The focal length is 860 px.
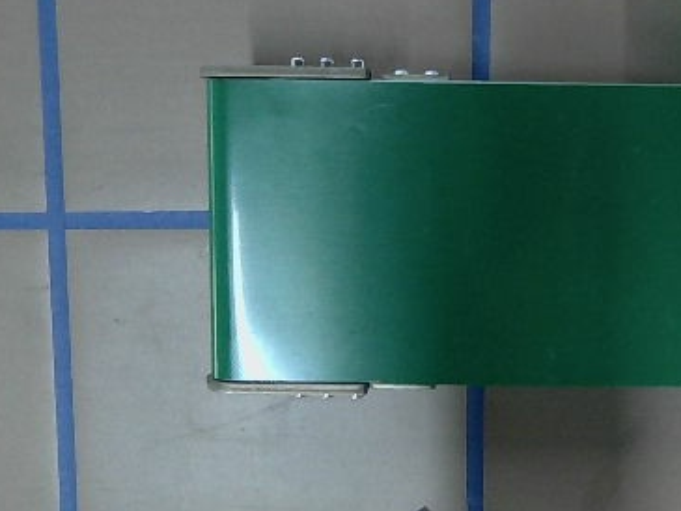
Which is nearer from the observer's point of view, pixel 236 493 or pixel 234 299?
pixel 234 299

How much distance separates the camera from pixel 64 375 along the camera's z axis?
520 millimetres

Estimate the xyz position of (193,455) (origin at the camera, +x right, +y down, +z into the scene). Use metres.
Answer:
(-0.086, 0.118, 0.521)

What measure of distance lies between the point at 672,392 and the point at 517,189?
0.580 feet

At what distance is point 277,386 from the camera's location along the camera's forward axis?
1.432ft

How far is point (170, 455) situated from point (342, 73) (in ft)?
0.828

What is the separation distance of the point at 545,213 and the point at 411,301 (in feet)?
0.258

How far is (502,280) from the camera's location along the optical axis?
0.418 metres

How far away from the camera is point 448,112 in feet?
1.346

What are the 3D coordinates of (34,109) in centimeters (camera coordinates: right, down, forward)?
(-16.9, -8.2, 50.1)

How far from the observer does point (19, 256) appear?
20.20 inches

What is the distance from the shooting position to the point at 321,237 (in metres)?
0.424

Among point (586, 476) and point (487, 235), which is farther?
point (586, 476)

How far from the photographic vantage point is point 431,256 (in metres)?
0.420

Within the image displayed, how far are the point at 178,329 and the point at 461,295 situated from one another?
0.585 ft

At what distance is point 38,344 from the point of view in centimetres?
51.9

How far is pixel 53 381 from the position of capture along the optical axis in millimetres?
521

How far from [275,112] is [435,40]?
115 mm

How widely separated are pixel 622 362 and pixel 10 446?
0.355m

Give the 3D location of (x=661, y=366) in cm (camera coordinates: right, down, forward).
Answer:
(15.9, 5.5, 41.6)
